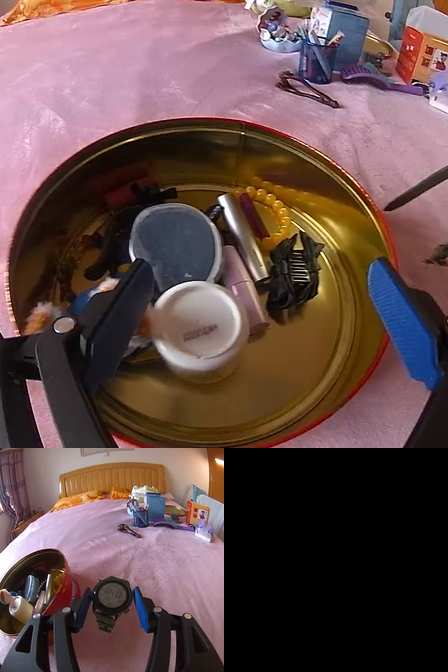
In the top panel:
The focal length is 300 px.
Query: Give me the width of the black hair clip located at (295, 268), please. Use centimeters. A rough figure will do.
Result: Around 4 cm across.
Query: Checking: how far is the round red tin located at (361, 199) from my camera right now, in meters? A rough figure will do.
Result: 0.23 m or so.
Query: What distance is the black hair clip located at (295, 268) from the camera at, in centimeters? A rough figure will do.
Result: 23 cm, roughly.
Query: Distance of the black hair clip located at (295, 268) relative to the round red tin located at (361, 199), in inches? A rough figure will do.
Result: My estimate is 3 in.
